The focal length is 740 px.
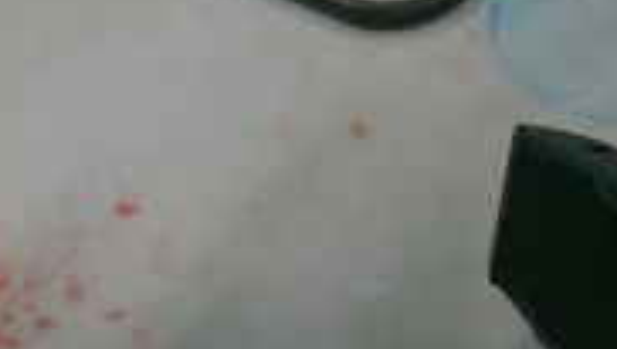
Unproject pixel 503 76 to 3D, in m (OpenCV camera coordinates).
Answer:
(0.035, -0.018, 0.144)

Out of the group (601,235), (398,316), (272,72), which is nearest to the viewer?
(601,235)

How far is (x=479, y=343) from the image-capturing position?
11.7 cm

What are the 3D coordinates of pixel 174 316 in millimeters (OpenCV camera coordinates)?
(-23, 24, 123)

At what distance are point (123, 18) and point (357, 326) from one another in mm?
86

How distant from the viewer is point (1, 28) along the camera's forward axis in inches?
6.38

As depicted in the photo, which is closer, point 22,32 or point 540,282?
point 540,282

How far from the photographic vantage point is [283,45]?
152 millimetres

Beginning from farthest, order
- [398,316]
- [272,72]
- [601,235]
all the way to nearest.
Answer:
[272,72]
[398,316]
[601,235]

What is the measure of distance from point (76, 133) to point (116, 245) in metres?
0.03

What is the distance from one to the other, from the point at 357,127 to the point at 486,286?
0.04 m

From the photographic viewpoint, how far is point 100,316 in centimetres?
12.4

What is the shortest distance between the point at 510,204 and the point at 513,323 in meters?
0.03

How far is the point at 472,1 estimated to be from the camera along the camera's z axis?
153 millimetres

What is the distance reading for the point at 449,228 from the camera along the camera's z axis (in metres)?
0.13

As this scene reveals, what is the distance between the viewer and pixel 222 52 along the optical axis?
152 mm

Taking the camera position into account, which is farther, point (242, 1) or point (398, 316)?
point (242, 1)

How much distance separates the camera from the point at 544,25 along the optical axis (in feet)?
0.49

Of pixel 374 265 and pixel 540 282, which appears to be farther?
pixel 374 265

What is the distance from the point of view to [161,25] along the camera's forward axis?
0.16 m

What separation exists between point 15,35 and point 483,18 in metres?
0.10

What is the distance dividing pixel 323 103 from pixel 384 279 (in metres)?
0.04

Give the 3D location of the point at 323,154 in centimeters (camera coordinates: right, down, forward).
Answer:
(0.2, -0.4, 13.8)
